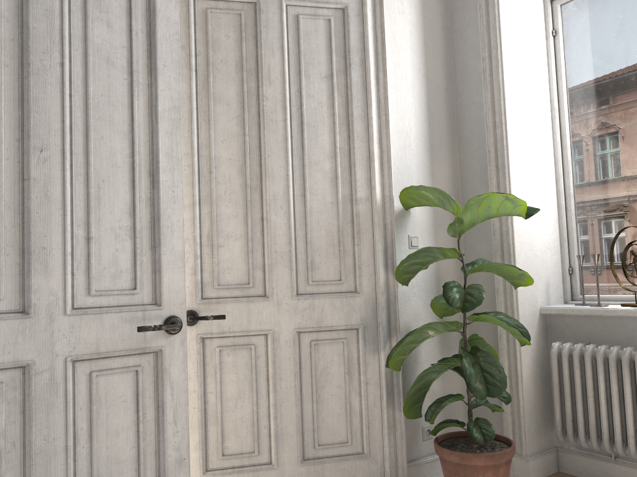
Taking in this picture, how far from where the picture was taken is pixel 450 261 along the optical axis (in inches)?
131

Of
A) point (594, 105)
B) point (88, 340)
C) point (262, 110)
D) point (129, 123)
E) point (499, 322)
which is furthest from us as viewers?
point (594, 105)

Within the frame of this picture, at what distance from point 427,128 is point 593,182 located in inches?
40.5

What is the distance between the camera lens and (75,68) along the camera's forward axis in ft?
7.20

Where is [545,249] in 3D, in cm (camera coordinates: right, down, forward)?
(135, 4, 328)

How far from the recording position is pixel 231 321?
2809 mm

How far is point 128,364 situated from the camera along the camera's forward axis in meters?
2.23

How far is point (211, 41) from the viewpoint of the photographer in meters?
2.91

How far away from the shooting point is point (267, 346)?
112 inches

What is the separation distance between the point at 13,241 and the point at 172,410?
91 centimetres

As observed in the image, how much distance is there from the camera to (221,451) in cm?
276

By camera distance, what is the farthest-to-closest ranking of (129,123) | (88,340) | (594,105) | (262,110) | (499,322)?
1. (594,105)
2. (262,110)
3. (499,322)
4. (129,123)
5. (88,340)

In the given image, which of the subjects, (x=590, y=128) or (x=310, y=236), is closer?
(x=310, y=236)

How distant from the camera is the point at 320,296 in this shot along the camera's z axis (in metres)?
2.91

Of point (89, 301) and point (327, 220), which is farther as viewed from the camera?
point (327, 220)

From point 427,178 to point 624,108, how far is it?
116 cm

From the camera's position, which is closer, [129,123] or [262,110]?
[129,123]

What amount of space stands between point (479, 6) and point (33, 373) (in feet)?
9.90

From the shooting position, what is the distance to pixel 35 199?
2.05m

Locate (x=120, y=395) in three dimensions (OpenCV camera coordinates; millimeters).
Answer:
(-788, 610, 2201)

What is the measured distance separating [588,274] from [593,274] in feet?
0.10

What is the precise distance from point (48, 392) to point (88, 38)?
1389mm

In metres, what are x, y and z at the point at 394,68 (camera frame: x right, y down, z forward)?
(0.44, -1.01, 3.18)
